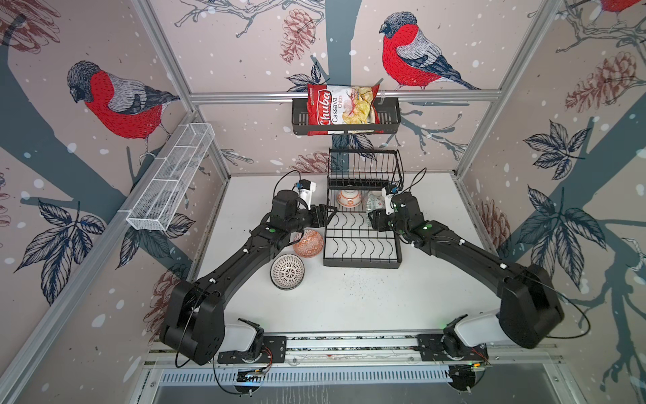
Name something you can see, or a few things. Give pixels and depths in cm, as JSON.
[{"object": "black white lattice bowl", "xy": [287, 271], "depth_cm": 86.6}, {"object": "red cassava chips bag", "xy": [327, 105], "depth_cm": 88.2}]
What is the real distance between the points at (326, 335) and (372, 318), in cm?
16.0
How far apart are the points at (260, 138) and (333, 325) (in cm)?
82.5
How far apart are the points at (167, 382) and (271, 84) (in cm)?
101.0
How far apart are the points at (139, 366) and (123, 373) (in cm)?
4.6
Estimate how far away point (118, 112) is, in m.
0.66
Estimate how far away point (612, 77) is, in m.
0.57
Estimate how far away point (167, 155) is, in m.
0.79
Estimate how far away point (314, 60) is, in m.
0.88
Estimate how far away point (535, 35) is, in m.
0.78
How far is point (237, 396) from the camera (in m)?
0.68
